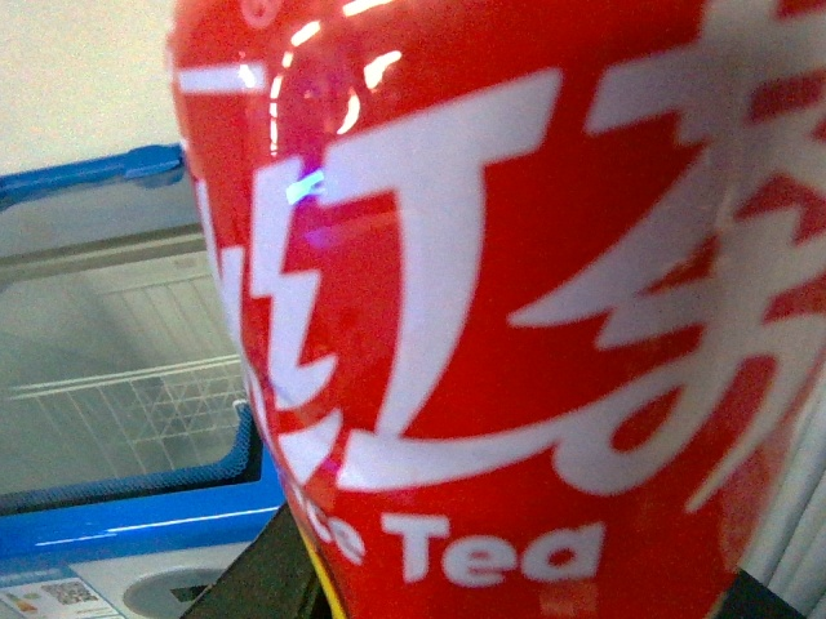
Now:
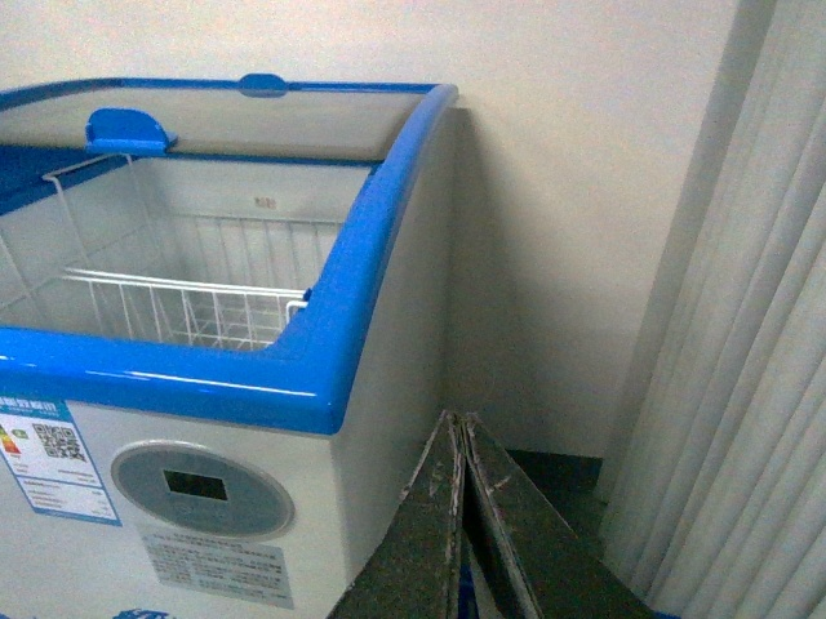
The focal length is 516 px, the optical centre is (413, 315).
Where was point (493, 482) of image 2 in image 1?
on the gripper
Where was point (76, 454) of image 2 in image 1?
[89, 597]
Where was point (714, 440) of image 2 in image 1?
hidden
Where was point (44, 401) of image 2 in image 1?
[47, 568]
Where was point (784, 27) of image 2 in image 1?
hidden
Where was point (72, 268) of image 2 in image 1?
[15, 387]
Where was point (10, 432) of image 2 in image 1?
[23, 597]
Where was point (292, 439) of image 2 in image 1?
hidden
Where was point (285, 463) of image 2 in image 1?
hidden
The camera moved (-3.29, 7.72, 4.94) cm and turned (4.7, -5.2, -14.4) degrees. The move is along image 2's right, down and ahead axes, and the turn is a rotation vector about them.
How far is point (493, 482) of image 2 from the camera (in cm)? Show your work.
In image 1: it moves with the camera, so can't triangulate
Depth ~ 7.7 cm
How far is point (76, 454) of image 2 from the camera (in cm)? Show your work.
In image 1: (89, 597)
Lens distortion: small
Corrected for the turn = (89, 597) rotated by (-4.7, 5.2, 14.4) degrees = (76, 552)
Disparity in y = 552 - 454 = 98 px
Pixels from centre = 552 - 315 = 237 px
Depth = (focal length * move down - pixels from centre * move ahead) / disparity = (516 * 7.72 - 237 * 4.94) / 98 = (3983.52 - 1170.78) / 98 = 2812.74 / 98 = 28.7 cm
